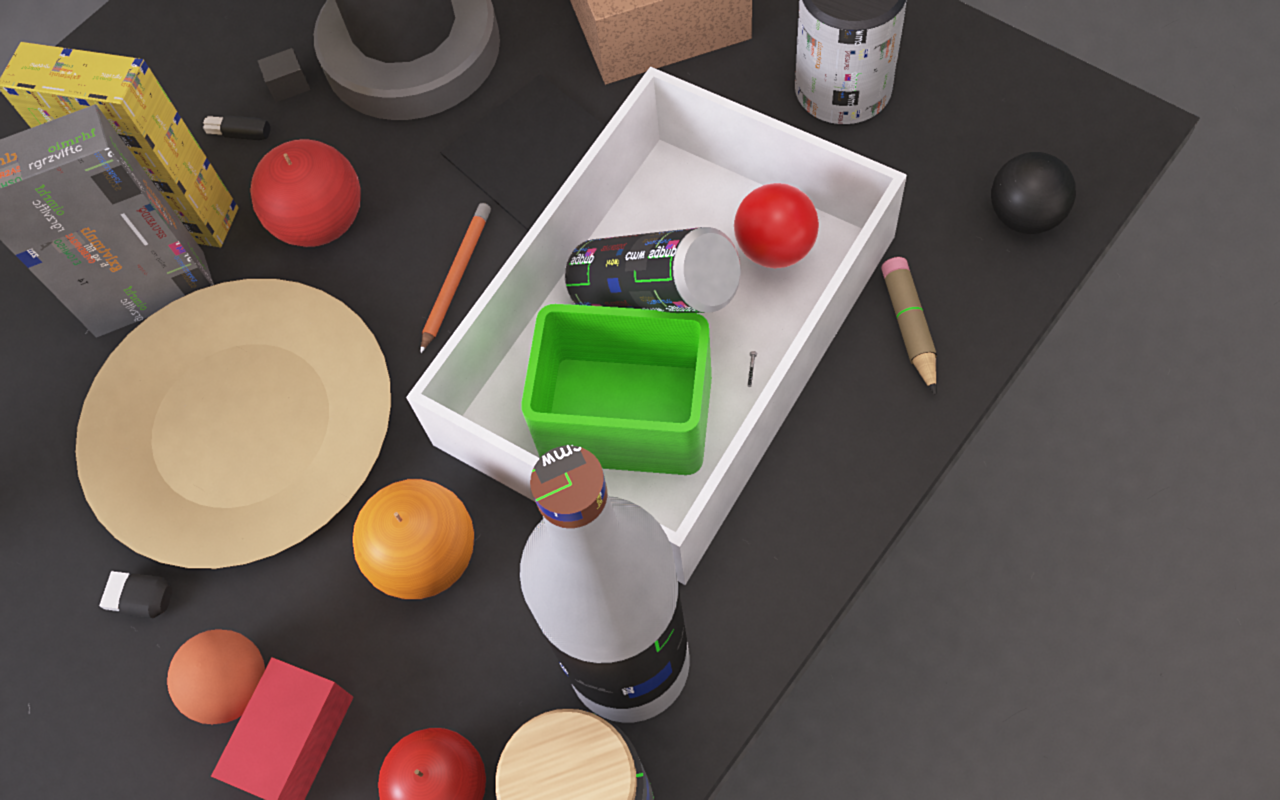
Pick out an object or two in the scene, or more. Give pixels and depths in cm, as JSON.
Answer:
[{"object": "ball", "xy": [1033, 192], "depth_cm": 83.6}]

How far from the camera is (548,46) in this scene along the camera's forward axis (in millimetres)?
992

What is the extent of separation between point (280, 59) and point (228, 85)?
0.058 metres

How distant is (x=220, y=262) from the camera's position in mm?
924

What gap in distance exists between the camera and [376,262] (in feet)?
2.997

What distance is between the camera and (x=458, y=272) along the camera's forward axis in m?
0.894

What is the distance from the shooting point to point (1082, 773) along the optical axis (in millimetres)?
1311

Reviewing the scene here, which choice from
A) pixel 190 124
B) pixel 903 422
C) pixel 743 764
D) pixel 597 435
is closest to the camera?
pixel 597 435

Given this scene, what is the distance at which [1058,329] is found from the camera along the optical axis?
1.542m

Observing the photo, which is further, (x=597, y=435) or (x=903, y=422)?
(x=903, y=422)

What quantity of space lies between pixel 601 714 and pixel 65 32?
1618mm

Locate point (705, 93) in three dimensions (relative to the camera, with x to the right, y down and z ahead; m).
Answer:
(0.046, -0.215, 0.865)

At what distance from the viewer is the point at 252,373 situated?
0.875m

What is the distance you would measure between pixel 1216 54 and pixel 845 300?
3.847 feet

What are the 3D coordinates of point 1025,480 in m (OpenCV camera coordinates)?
(0.457, 0.095, 1.459)

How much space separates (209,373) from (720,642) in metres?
0.411

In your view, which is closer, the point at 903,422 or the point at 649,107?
the point at 903,422

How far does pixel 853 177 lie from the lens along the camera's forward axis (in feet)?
2.773
